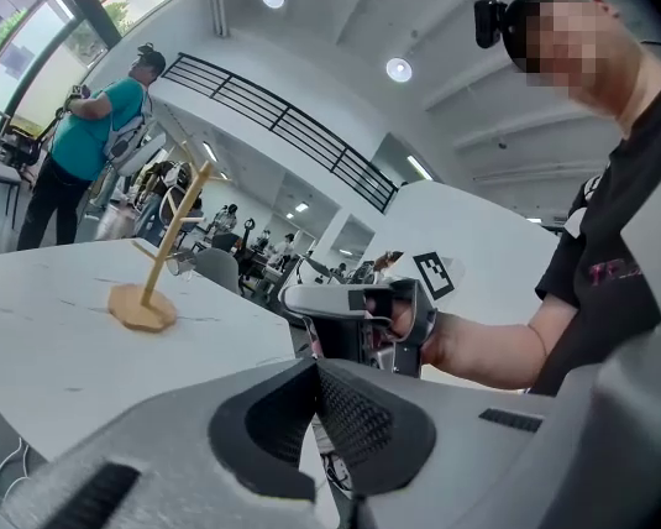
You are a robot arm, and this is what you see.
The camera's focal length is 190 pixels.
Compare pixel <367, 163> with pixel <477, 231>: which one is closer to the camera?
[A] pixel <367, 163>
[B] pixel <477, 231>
B
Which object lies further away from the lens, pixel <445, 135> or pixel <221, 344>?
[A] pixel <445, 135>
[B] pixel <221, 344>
A
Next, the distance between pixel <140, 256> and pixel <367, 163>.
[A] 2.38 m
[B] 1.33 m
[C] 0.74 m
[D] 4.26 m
D
